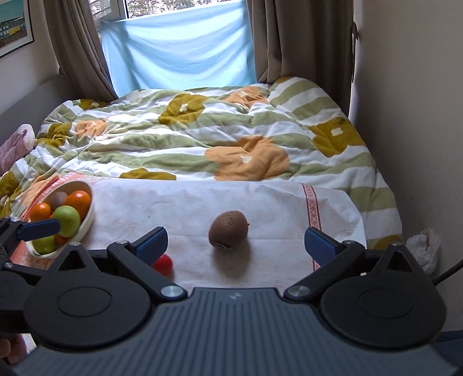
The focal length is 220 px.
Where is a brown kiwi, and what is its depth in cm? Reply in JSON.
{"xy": [229, 233], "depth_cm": 26.4}
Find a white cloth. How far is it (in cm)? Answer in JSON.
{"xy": [275, 202], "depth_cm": 34.1}
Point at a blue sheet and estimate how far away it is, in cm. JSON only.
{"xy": [179, 49], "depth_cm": 129.4}
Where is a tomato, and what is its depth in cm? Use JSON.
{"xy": [163, 264], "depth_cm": 25.5}
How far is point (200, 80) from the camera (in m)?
1.43
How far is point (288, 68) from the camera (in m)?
1.04
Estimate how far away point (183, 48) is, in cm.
128.6
